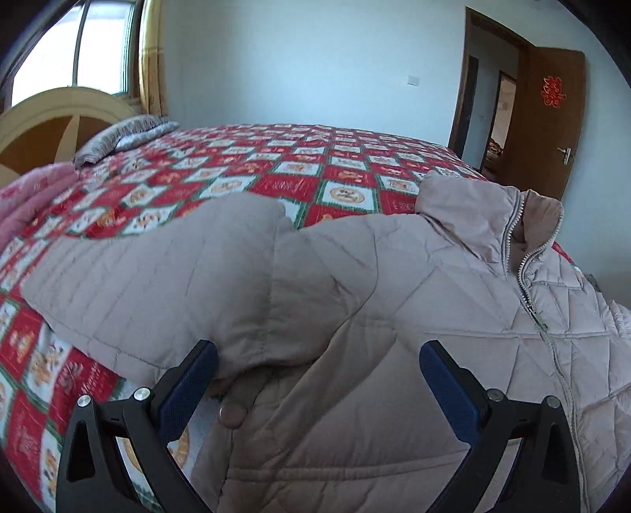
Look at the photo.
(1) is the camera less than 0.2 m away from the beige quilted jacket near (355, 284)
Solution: yes
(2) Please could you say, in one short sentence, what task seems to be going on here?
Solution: The gripper seems to be handling a garment laid out on a bed, perhaps to fold or arrange it.
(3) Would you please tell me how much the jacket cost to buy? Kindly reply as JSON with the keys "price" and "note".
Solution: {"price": null, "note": "The price can't be told from the photo."}
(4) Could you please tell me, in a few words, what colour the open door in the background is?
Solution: Dark brown.
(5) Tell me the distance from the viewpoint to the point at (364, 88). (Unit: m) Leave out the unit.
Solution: 1.236
